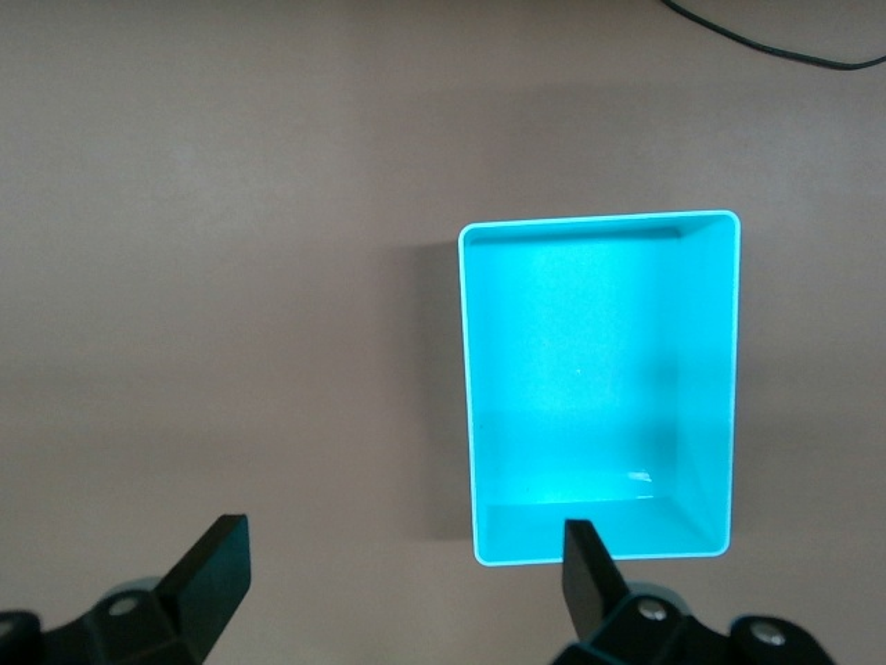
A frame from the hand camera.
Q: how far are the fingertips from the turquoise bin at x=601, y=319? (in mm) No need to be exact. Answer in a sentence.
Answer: The gap from the gripper tips to the turquoise bin is around 449 mm.
